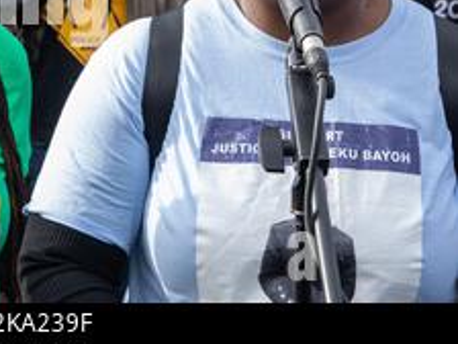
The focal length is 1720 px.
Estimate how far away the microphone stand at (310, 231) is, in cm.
228.9
